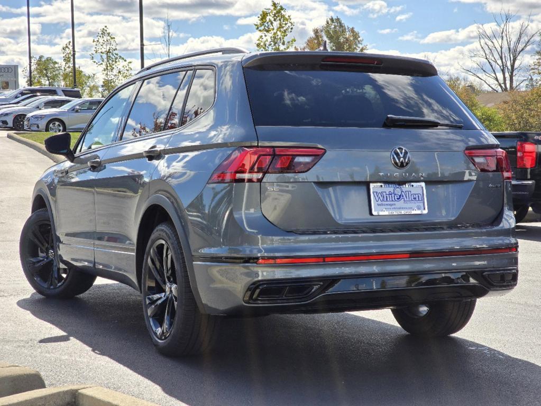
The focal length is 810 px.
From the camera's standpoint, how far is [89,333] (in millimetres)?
5867

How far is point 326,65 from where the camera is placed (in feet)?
15.6

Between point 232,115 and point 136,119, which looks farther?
point 136,119

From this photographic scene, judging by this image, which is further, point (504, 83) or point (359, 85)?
point (504, 83)

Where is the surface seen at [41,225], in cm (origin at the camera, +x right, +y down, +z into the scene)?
(-209, 20, 743)

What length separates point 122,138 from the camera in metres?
5.96

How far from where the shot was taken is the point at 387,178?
4.40m

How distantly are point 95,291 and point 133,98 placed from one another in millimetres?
2377

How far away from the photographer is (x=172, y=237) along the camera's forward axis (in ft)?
15.7

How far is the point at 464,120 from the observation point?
488 centimetres

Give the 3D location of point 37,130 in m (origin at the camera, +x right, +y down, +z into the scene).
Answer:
(-9.21, -2.85, 32.16)

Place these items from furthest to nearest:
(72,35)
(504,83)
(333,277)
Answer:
(504,83)
(72,35)
(333,277)

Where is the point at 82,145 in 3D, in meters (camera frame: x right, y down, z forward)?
(-1.57, -0.48, 6.81)

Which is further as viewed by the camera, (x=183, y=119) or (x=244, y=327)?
(x=244, y=327)

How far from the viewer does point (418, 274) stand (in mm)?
4406

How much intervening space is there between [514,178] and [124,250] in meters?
7.60

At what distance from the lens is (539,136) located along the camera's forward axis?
38.6 ft

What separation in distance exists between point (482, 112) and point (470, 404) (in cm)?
5576

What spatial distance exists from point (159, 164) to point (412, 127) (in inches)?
61.8

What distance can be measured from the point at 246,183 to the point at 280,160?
0.21m

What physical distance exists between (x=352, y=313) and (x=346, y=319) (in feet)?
0.69

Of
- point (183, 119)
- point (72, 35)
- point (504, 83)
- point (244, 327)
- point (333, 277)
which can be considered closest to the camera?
point (333, 277)

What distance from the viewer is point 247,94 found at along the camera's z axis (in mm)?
4543
